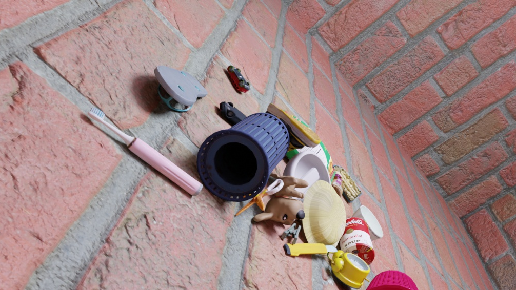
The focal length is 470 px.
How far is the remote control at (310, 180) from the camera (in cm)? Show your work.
Edges: (317, 169), (292, 199)
Real size across the line of sight ≈ 9.0 cm
Size in the image = sqrt((317 - 292)^2 + (199 - 169)^2) = 39 px
Depth = focal length * real size / size in the image = 470 * 9.0 / 39 = 108.5 cm
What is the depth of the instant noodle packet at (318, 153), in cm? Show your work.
Edges: (289, 114), (331, 183)
Real size across the line of sight ≈ 23.3 cm
Size in the image = sqrt((331 - 289)^2 + (183 - 114)^2) = 81 px
Depth = focal length * real size / size in the image = 470 * 23.3 / 81 = 135.2 cm
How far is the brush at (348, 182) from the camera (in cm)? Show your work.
Edges: (333, 165), (356, 198)
Real size across the line of sight ≈ 13.4 cm
Size in the image = sqrt((356 - 333)^2 + (198 - 165)^2) = 40 px
Depth = focal length * real size / size in the image = 470 * 13.4 / 40 = 157.4 cm
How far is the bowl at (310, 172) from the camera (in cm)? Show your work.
Edges: (283, 174), (326, 157)
Real size across the line of sight ≈ 11.3 cm
Size in the image = sqrt((326 - 283)^2 + (174 - 157)^2) = 46 px
Depth = focal length * real size / size in the image = 470 * 11.3 / 46 = 115.5 cm
